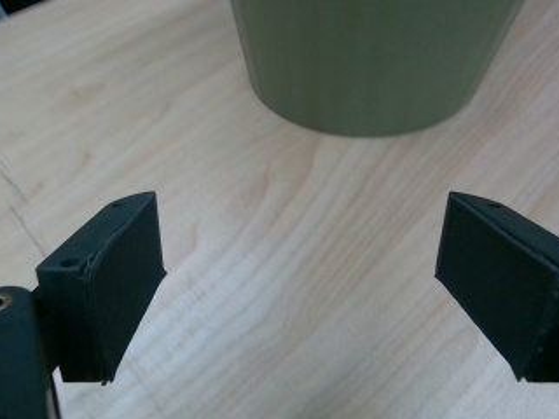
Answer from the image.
> What depth does the camera see the spot at (310,299) at?
[a] 175 mm
[b] 81 mm
[a] 175 mm
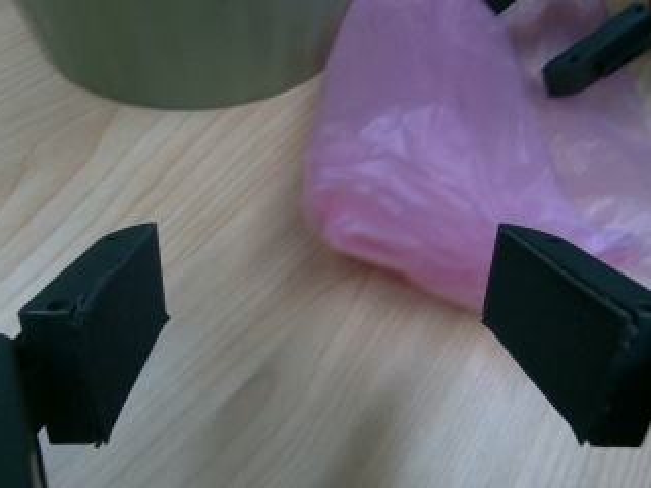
> What depth does the camera see the spot at (202,94) at?
[a] 39 mm
[b] 85 mm
[c] 183 mm
[d] 395 mm
[c] 183 mm
